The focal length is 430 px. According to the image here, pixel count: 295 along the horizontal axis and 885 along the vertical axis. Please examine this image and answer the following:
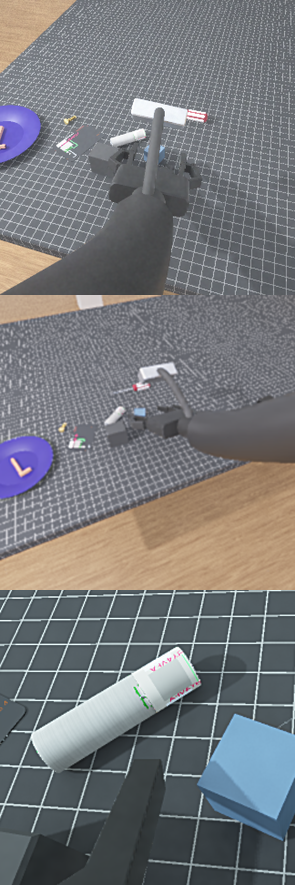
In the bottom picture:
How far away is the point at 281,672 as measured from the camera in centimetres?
16.9

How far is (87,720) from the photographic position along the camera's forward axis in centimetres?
16.8

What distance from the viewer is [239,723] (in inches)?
5.34

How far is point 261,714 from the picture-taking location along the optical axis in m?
0.16
